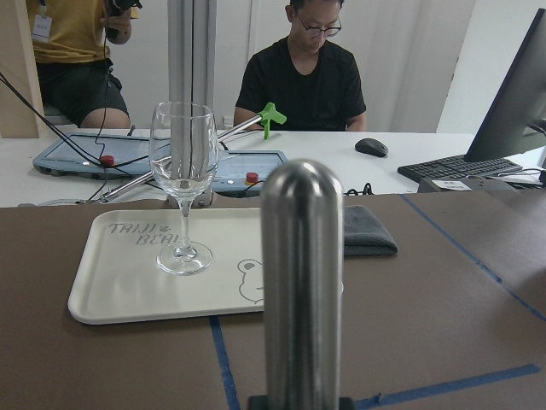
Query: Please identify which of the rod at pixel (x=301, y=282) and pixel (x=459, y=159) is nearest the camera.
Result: the rod at pixel (x=301, y=282)
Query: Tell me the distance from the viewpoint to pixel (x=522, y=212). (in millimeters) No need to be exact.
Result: 761 millimeters
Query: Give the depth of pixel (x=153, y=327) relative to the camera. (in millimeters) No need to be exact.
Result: 410 millimeters
